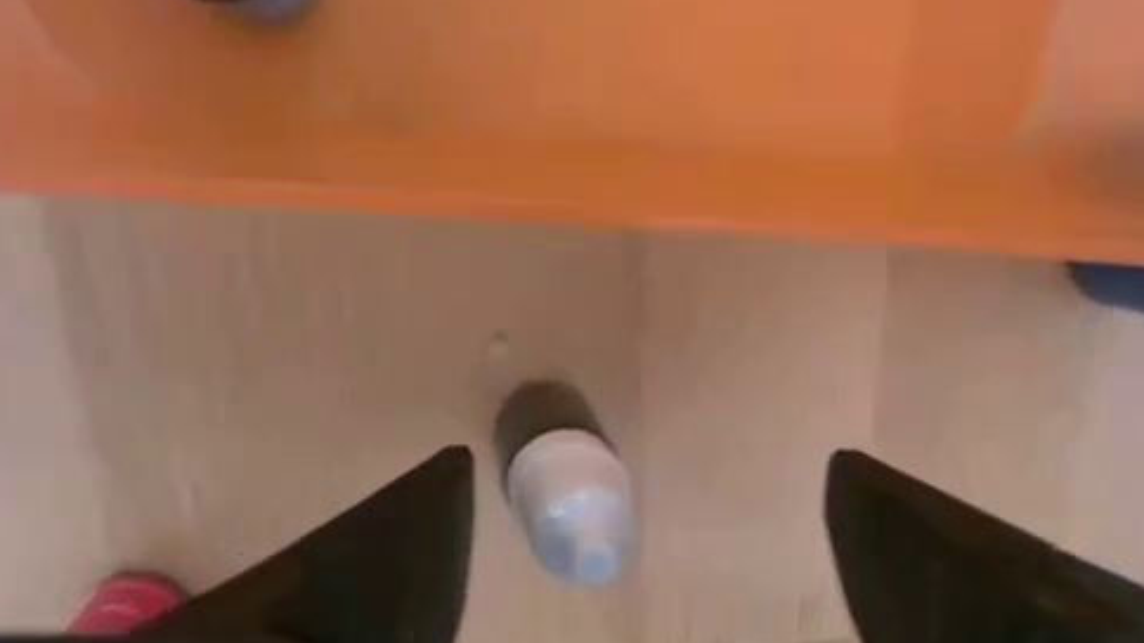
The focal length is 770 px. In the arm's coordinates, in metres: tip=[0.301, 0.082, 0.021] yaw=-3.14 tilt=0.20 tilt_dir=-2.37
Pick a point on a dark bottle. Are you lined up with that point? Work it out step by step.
Dark bottle: at (554, 483)
Going straight down, the gripper lands at: (613, 438)
Error right in the picture ≈ -0.015 m
Error up in the picture ≈ 0.005 m (measured parallel to the ground, though from here the point appears below the landing spot)
Picture right, in the arm's axes = (cos(yaw), sin(yaw)) = (cos(-3.14), sin(-3.14)) = (-1.000, -0.002)
Picture up, in the arm's axes = (-sin(yaw), cos(yaw)) = (0.002, -1.000)
Move = error right · picture right + error up · picture up = -0.015 · (-1.000, -0.002) + 0.005 · (0.002, -1.000) = (0.015, -0.005) m
Goal = tip + move = (0.301, 0.082) + (0.015, -0.005) = (0.316, 0.077) m
Distance to move = √(0.015² + (-0.005)²) = 0.016 m
Lined up (within 0.02 m)? 0.016 < 0.02, so yes
